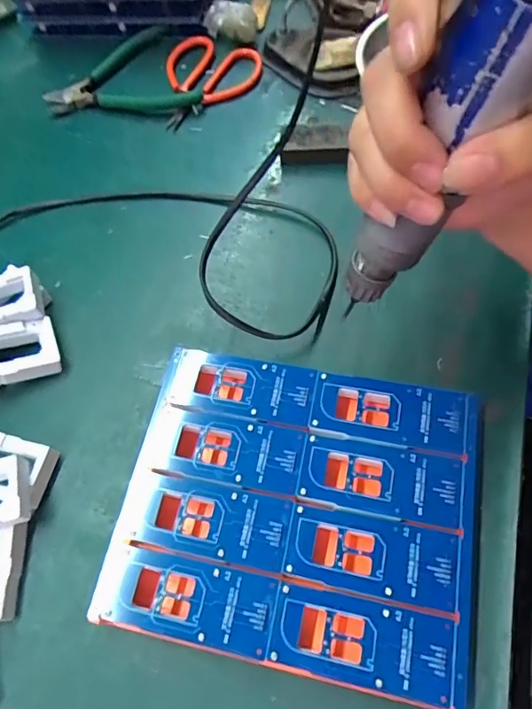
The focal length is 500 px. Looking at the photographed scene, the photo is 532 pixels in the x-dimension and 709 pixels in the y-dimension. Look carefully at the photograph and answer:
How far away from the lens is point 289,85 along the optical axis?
46.0 cm

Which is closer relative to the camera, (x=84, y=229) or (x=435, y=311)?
(x=435, y=311)

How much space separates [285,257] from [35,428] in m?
0.211

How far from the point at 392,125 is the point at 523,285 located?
0.205m

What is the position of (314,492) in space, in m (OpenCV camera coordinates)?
(0.027, 0.077, 0.280)

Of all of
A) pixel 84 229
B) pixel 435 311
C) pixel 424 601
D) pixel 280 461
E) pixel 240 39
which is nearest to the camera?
pixel 424 601

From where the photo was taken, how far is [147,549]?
0.274 metres

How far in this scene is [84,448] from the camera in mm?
325

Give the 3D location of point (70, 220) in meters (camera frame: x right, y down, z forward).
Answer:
(-0.160, -0.110, 0.411)

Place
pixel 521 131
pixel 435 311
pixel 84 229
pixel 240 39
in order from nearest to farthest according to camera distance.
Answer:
pixel 521 131 → pixel 435 311 → pixel 84 229 → pixel 240 39

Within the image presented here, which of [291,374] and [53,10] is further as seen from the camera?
[53,10]

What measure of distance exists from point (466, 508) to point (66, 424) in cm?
25.2

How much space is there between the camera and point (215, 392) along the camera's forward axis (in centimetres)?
31.0

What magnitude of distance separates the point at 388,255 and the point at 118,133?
1.083ft

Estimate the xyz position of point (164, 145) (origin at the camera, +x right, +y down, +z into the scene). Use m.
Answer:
(-0.090, -0.185, 0.443)

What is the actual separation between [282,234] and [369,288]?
0.465 feet

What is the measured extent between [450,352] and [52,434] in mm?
268

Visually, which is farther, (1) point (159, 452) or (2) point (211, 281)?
(2) point (211, 281)

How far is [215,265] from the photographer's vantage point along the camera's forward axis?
37.8cm

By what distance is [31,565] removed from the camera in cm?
29.6

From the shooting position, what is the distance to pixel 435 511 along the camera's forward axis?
271mm

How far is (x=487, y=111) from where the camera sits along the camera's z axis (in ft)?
0.561

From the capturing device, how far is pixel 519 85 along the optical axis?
16.5 centimetres
